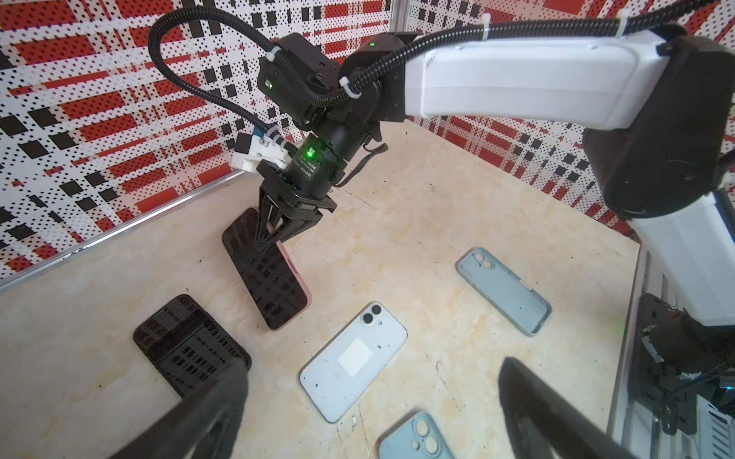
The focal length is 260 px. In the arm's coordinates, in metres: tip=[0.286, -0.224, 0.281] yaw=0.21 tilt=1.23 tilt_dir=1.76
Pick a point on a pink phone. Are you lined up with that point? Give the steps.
Pink phone: pixel (270, 278)
Going straight down, the gripper lands at: (359, 454)
Gap right in the image ≈ -0.135 m
Gap up in the image ≈ 0.186 m
Image right, in the arm's axes = (cos(yaw), sin(yaw)) = (cos(0.21), sin(0.21)) = (0.978, 0.208)
Image up, in the arm's axes = (-sin(yaw), cos(yaw)) = (-0.208, 0.978)
Move = gap right * image right + gap up * image up = -0.135 * (0.978, 0.208) + 0.186 * (-0.208, 0.978) = (-0.171, 0.154) m
New position = tip + move = (0.286, -0.224) + (-0.171, 0.154) = (0.115, -0.070) m
Distance to move = sqrt((-0.171)^2 + 0.154^2) = 0.230 m
Lined up (within 0.02 m)? 0.230 >= 0.02, so no
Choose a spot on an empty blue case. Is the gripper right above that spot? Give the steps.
Empty blue case: pixel (502, 290)
Going straight down, the gripper lands at: (359, 454)
Gap right in the image ≈ 0.238 m
Gap up in the image ≈ 0.199 m
Image right, in the arm's axes = (cos(yaw), sin(yaw)) = (cos(0.21), sin(0.21)) = (0.978, 0.208)
Image up, in the arm's axes = (-sin(yaw), cos(yaw)) = (-0.208, 0.978)
Move = gap right * image right + gap up * image up = 0.238 * (0.978, 0.208) + 0.199 * (-0.208, 0.978) = (0.191, 0.244) m
New position = tip + move = (0.286, -0.224) + (0.191, 0.244) = (0.477, 0.020) m
Distance to move = sqrt(0.191^2 + 0.244^2) = 0.310 m
Lined up (within 0.02 m)? 0.310 >= 0.02, so no
